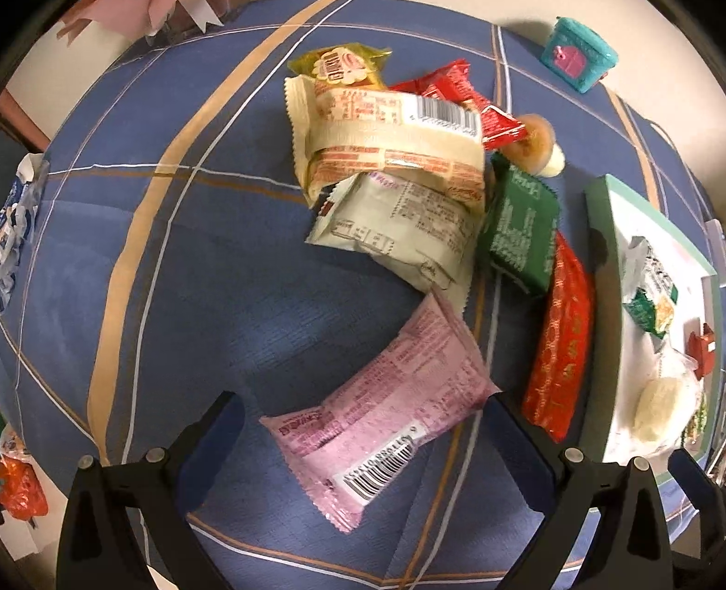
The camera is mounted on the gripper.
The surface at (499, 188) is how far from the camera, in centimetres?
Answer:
13.2 centimetres
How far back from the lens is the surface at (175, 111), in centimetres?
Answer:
17.1 centimetres
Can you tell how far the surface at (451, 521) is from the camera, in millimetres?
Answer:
116 millimetres
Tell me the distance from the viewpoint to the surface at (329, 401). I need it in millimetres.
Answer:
106 millimetres
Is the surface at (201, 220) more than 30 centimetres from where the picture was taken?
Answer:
no
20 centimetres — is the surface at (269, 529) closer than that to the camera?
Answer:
yes
